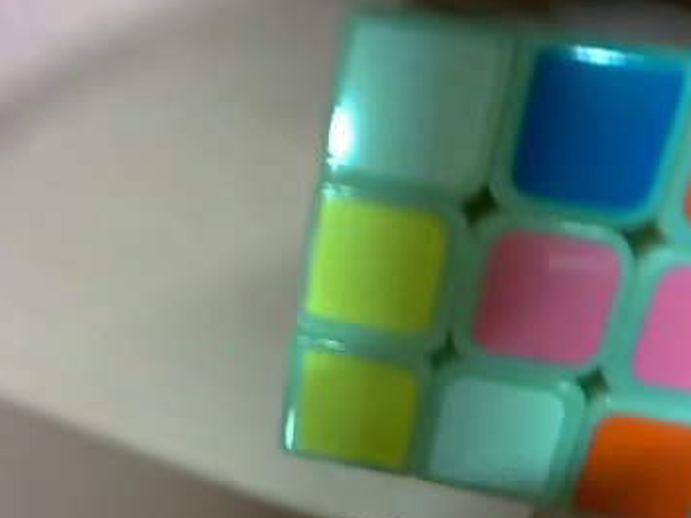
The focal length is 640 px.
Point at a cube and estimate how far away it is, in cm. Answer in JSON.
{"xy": [506, 418], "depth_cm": 8.2}
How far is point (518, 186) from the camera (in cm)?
7.1
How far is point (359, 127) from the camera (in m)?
0.070
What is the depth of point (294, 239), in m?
0.135
